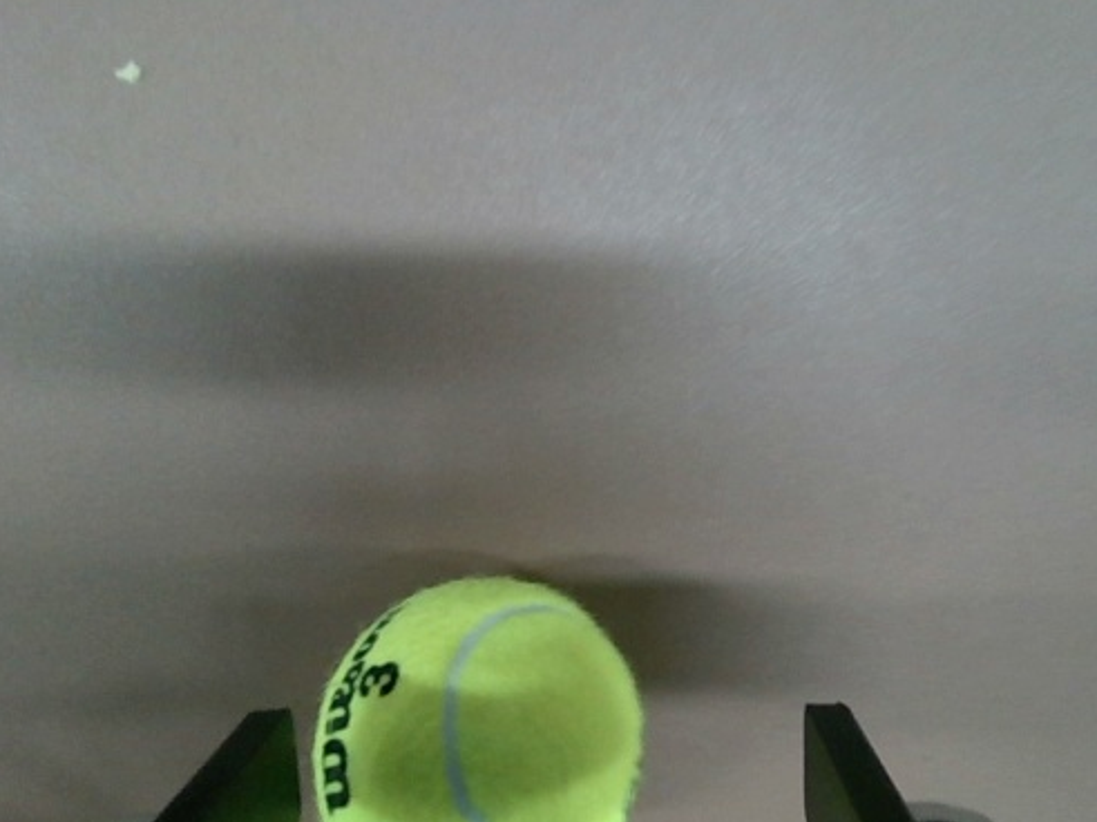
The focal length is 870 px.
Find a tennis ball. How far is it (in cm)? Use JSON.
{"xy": [477, 756], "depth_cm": 15.1}
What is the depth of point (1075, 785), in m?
0.22
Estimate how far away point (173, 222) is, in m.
0.19
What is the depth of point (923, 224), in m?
0.20
